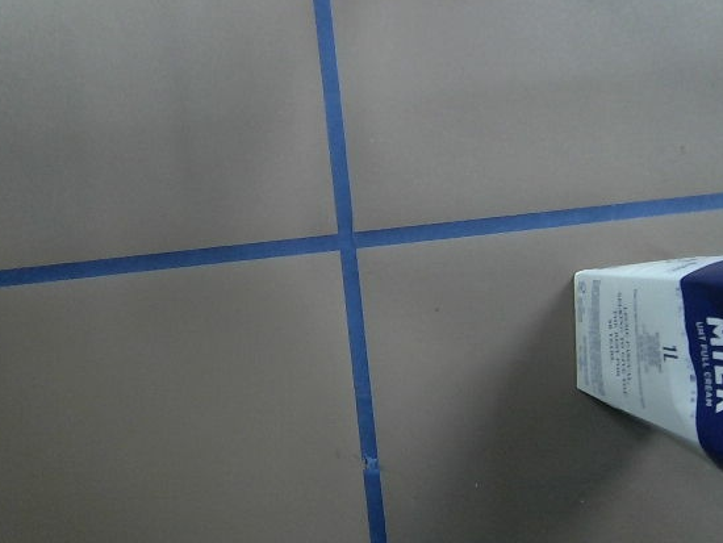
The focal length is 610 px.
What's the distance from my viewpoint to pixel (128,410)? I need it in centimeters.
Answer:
36.0
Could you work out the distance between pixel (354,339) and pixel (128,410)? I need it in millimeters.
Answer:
141
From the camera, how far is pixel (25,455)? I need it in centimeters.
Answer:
35.8
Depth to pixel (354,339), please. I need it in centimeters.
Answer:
36.5
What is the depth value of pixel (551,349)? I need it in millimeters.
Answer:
371
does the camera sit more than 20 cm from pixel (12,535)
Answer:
Yep.
